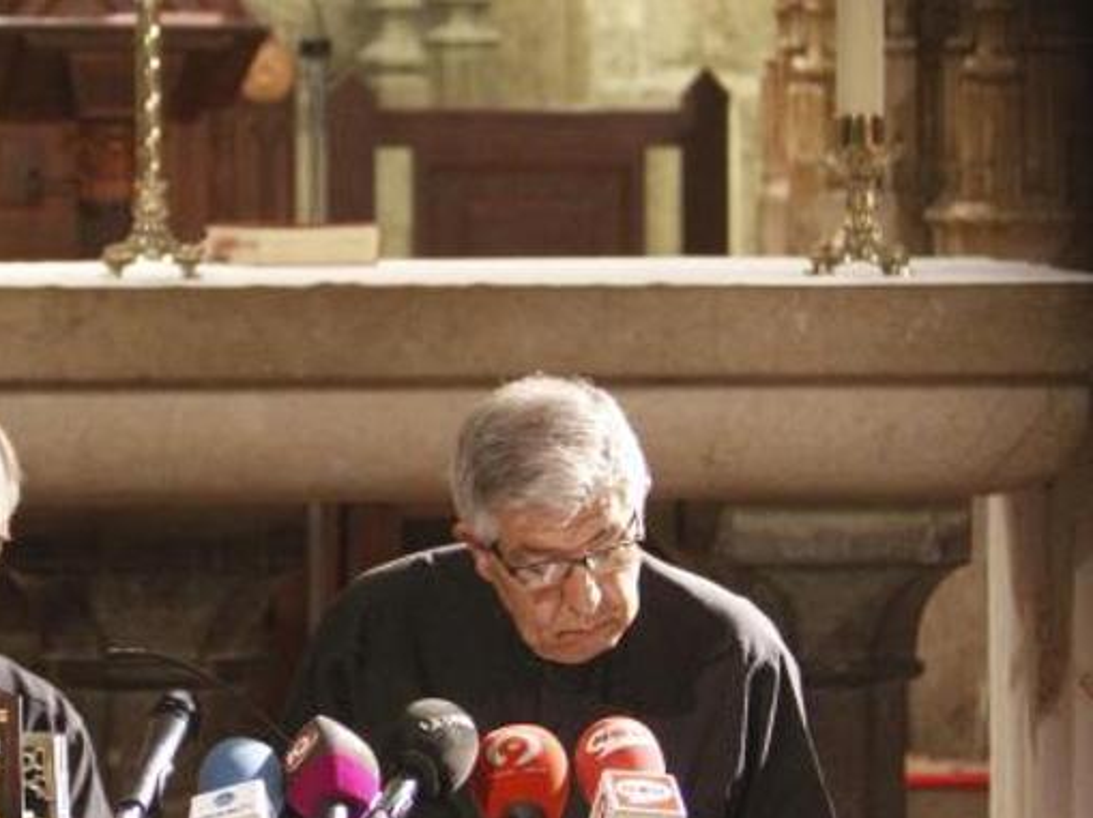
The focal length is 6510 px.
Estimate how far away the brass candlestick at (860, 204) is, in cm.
1049.3
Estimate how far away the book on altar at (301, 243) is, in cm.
1051.0
